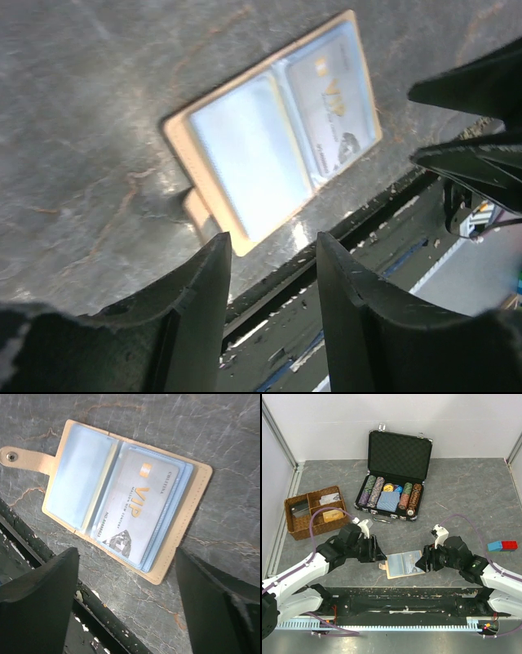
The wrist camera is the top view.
the card holder seen at (273, 139) distance (gripper tips) = 9.3 cm
